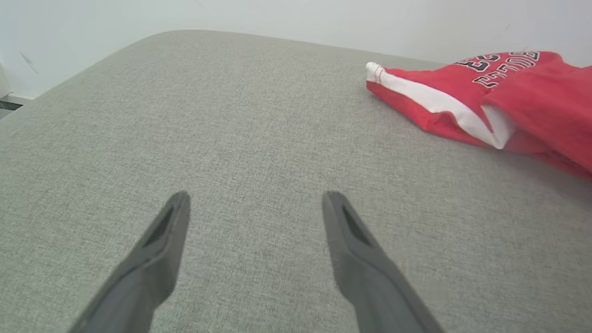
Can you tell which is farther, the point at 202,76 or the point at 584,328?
the point at 202,76

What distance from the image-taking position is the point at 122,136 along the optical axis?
0.818ft

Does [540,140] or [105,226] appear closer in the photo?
[105,226]

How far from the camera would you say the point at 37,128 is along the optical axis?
25.7 centimetres

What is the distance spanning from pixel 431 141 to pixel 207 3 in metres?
0.507

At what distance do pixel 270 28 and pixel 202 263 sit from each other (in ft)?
1.741

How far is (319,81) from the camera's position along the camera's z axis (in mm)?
345

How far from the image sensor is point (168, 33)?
492mm

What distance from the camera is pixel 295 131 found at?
10.59 inches

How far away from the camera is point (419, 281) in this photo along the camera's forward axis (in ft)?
0.608

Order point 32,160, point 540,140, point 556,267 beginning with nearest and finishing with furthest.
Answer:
point 556,267 → point 32,160 → point 540,140

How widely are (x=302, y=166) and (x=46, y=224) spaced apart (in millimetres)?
174

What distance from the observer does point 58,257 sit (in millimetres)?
173

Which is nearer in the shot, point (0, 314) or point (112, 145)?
point (0, 314)

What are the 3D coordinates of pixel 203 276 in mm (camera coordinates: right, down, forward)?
(-51, 62, 176)

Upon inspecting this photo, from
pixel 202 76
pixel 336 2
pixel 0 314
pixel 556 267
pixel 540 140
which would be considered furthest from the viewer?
pixel 336 2

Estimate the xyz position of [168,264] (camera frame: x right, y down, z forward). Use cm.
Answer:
(-3.3, 2.5, 7.9)

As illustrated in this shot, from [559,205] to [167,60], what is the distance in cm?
37.7

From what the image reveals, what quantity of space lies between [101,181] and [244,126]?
116 mm

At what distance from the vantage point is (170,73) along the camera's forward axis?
1.113ft

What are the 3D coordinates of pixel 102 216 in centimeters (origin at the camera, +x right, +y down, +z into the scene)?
(-12.3, 3.2, 19.5)

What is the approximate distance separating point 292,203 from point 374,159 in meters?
0.076

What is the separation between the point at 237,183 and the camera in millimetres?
223
